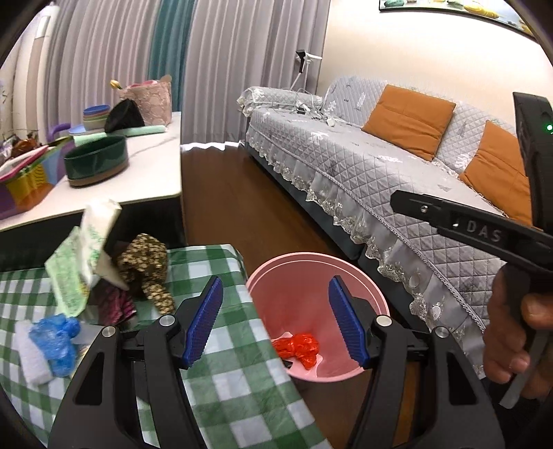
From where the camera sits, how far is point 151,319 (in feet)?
0.699

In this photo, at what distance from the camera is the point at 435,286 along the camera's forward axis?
1.340 ft

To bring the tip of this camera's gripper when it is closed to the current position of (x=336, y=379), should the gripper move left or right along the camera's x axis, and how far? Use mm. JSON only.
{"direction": "right", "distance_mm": 76}

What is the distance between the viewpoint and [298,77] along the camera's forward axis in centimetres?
173.6

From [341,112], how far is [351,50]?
0.716 metres

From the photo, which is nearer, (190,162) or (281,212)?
(281,212)

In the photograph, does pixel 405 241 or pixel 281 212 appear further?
pixel 281 212

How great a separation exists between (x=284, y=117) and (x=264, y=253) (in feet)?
2.578

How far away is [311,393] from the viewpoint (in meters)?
0.398

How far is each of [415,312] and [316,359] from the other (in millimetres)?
294

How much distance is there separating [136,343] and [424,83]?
1579mm

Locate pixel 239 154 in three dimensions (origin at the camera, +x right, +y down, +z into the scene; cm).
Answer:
(-32.1, -60.2, 173.2)

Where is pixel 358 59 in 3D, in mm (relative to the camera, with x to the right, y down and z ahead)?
(707, -1427, 1319)

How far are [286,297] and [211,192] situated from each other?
861 mm

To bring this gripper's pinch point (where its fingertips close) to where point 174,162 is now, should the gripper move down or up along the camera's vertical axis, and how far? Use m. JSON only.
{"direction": "up", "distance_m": 0.155}

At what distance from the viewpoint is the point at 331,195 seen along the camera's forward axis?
76.2 centimetres

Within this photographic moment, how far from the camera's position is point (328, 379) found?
21.1 cm

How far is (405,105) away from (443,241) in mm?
939

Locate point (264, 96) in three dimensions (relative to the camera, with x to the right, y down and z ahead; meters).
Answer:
(-0.096, -0.976, 1.406)

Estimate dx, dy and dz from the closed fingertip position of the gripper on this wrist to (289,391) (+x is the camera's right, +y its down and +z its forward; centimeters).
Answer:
(1.3, 13.9, 4.1)

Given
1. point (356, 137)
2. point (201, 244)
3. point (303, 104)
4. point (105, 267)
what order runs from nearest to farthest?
1. point (105, 267)
2. point (201, 244)
3. point (356, 137)
4. point (303, 104)

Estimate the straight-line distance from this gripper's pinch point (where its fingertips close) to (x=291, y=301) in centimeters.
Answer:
35.2

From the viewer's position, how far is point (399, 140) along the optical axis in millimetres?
937

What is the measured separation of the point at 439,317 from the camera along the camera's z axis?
38.1 cm

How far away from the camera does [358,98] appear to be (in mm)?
1312

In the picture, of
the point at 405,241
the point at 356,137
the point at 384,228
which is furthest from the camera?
the point at 356,137
